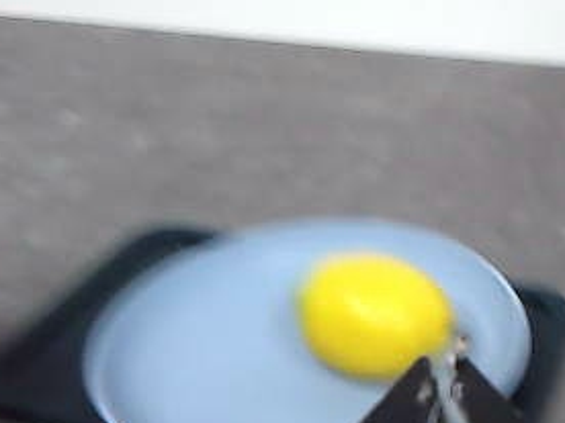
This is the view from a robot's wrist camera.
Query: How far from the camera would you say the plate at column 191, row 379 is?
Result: 17.9 inches
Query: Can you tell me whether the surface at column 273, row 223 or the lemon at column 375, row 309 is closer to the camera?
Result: The lemon at column 375, row 309
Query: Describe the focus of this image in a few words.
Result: Blurry and out of focus.
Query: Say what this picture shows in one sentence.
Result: A rounded yellow object sits on a light blue plate, with something black beneath the plate and the tips of a gripper at the bottom edge.
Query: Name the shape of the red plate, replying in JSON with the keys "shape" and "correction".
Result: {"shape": "round", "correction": "The plate is light blue, not red."}
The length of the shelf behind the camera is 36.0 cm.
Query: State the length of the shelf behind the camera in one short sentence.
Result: The shelf behind the camera is 36.0 cm long.
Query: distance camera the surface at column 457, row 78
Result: 30.2 inches
